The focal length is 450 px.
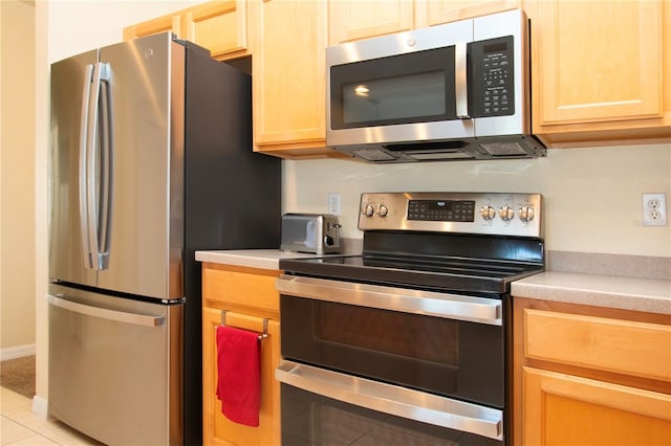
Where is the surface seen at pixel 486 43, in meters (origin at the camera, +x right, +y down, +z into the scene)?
(0.50, -0.59, 1.49)

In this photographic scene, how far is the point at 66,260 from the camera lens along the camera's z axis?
2.20 meters

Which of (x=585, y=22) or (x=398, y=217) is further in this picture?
(x=398, y=217)

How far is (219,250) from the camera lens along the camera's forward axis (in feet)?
6.74

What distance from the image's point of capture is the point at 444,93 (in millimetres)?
1579

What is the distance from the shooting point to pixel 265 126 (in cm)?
207

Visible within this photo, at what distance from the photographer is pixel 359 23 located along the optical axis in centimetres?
182

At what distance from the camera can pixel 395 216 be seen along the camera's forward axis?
1967mm

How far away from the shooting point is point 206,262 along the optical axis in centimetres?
192

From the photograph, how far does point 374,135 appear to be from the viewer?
171cm

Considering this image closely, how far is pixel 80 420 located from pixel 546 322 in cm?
210

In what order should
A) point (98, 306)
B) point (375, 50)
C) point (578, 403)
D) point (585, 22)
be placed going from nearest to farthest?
point (578, 403)
point (585, 22)
point (375, 50)
point (98, 306)

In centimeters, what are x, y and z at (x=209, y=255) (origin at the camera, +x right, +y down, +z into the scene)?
(-52, 14, 188)

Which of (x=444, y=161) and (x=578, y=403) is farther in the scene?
(x=444, y=161)

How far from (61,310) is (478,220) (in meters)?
2.00

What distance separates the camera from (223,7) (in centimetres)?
220

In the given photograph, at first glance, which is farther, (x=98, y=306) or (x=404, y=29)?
(x=98, y=306)

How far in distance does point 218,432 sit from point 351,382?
76 cm

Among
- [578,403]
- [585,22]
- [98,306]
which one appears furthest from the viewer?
[98,306]

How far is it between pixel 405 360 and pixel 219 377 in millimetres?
806

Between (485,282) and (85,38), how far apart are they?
99.5 inches

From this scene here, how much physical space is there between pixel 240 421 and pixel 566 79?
1666mm

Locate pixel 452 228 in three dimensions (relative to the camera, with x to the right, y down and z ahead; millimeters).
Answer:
(469, 23, 1819)
